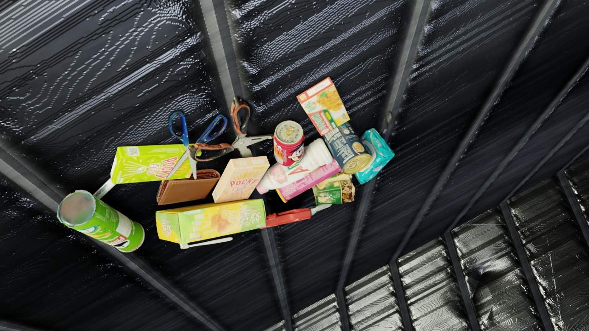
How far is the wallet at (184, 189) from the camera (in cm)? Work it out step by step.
Edges: (157, 192), (218, 180)
True size ≈ 13.8 cm
Apparent size = √((218 - 157)² + (192 - 180)²) = 62 px
Focal length ≈ 420 px
Distance = focal length × true size / apparent size = 420 × 13.8 / 62 = 93.5 cm
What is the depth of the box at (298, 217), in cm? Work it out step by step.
Edges: (265, 220), (330, 206)
True size ≈ 19.2 cm
Apparent size = √((330 - 265)² + (220 - 206)²) = 66 px
Distance = focal length × true size / apparent size = 420 × 19.2 / 66 = 122.2 cm
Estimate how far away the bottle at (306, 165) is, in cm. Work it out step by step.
Edges: (256, 189), (328, 148)
True size ≈ 20.1 cm
Apparent size = √((328 - 256)² + (189 - 148)²) = 83 px
Distance = focal length × true size / apparent size = 420 × 20.1 / 83 = 101.7 cm
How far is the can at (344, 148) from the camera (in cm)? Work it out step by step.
Edges: (335, 128), (361, 169)
True size ≈ 11.7 cm
Apparent size = √((361 - 335)² + (169 - 128)²) = 49 px
Distance = focal length × true size / apparent size = 420 × 11.7 / 49 = 100.3 cm
